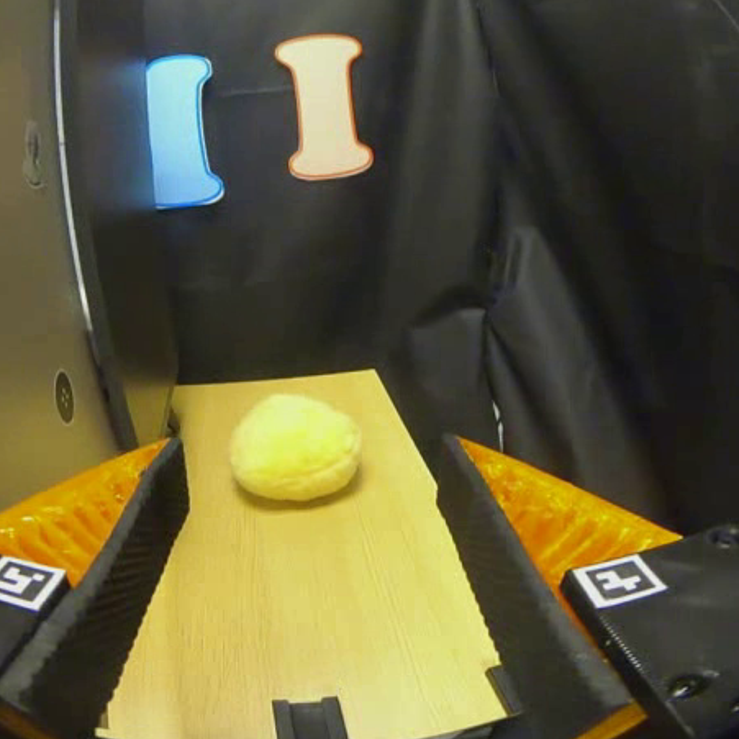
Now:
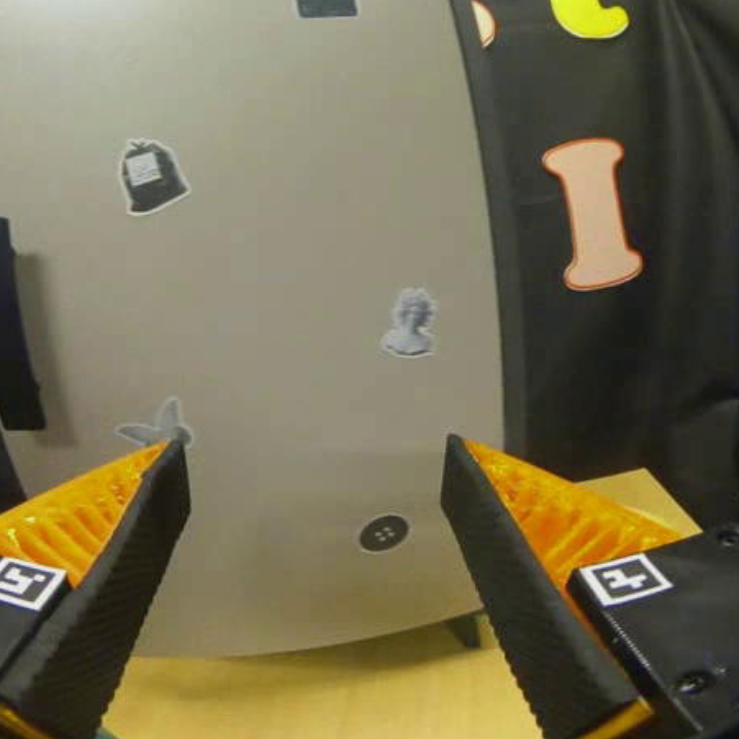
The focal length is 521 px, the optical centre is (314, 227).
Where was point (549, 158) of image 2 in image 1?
[282, 50]
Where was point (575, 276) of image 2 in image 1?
[300, 165]
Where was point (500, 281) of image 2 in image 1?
[64, 144]
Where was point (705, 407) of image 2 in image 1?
[445, 313]
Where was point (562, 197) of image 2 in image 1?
[291, 88]
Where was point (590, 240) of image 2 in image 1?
[317, 131]
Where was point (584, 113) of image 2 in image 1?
[327, 12]
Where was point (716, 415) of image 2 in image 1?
[458, 323]
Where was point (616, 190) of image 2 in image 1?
[350, 86]
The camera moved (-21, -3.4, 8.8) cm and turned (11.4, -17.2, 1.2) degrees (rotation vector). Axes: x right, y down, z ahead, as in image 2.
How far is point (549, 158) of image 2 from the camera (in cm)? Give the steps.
Match in image 1: (282, 50)
Lens distortion: too large to triangulate
Depth ≈ 88.0 cm
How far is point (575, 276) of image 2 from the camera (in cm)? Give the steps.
Match in image 1: (300, 165)
Lens distortion: too large to triangulate
Depth ≈ 86.2 cm
